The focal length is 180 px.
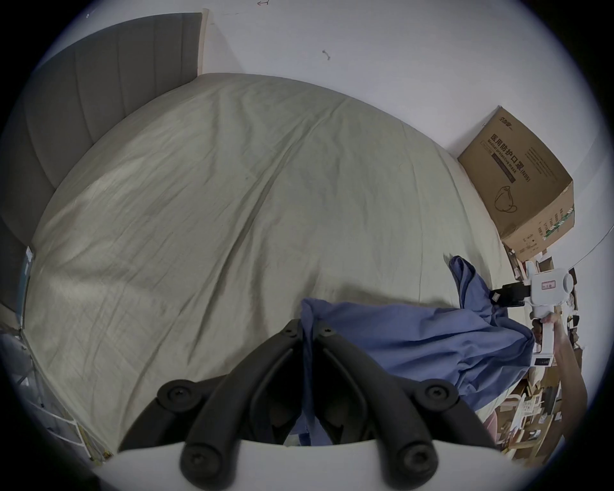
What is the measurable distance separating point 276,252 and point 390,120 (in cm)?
77.6

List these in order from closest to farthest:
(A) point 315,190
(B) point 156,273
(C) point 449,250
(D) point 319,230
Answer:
(B) point 156,273, (D) point 319,230, (A) point 315,190, (C) point 449,250

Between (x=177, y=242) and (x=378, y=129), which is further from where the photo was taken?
(x=378, y=129)

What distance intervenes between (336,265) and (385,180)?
0.750ft

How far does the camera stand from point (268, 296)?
173mm

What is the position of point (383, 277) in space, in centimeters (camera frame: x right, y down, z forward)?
(9.8, 4.0, 22.0)

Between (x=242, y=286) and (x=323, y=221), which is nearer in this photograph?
(x=242, y=286)

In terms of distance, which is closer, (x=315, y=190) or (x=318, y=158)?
(x=315, y=190)

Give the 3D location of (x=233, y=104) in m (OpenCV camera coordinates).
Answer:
(-0.188, -0.362, 0.346)

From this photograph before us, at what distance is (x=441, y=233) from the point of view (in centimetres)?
30.8

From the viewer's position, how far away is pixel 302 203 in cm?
23.9

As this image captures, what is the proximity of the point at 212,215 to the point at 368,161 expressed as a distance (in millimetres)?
316

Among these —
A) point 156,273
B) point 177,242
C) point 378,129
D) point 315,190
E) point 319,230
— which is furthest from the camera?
point 378,129

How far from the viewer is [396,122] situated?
2.045 feet

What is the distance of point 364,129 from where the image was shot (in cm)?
43.4

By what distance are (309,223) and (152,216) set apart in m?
0.20

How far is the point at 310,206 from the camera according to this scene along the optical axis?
9.44 inches

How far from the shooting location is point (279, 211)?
22.3cm

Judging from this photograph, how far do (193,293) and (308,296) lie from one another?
118mm

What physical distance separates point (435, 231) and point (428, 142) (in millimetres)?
668

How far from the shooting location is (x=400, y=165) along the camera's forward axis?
1.267ft

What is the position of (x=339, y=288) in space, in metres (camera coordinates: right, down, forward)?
(0.035, 0.047, 0.197)

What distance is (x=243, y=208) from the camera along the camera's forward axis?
0.21 meters
